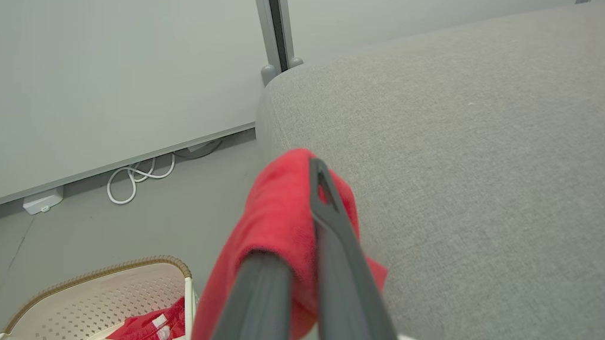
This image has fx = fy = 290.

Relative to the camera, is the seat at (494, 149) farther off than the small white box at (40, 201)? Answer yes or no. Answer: no
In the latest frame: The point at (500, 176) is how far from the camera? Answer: about 251 mm
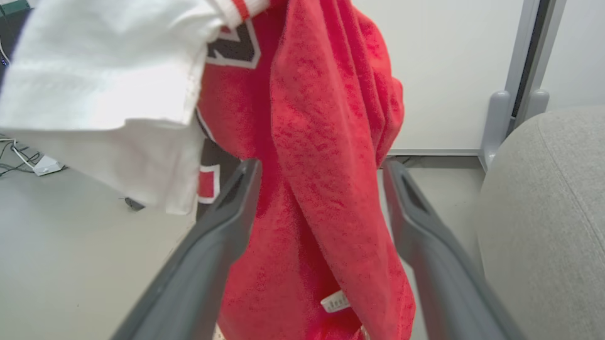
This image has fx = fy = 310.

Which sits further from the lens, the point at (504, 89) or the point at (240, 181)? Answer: the point at (504, 89)
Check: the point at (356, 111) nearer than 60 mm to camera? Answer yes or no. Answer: no
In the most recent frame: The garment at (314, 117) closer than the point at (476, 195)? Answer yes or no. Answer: yes
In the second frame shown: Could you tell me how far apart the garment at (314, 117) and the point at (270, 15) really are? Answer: about 36 mm
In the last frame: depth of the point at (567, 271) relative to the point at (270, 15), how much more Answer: about 158 mm
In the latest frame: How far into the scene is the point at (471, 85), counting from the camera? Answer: about 647 mm
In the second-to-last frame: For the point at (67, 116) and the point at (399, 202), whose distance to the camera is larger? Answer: the point at (67, 116)
